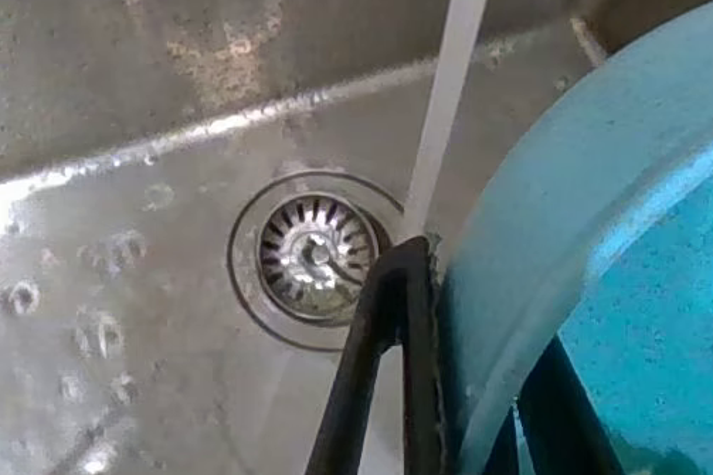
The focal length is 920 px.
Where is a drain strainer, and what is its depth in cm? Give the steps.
Location: (308, 240)
Opposite edges: (268, 329), (338, 174)
Size in the image = √((338 - 268)² + (329 - 174)²) = 170 px
Actual size ≈ 10.9 cm
Depth = focal length · actual size / size in the image = 920 · 10.9 / 170 = 59.0 cm
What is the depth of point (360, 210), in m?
0.573
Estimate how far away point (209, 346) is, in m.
0.533
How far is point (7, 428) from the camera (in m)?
0.502
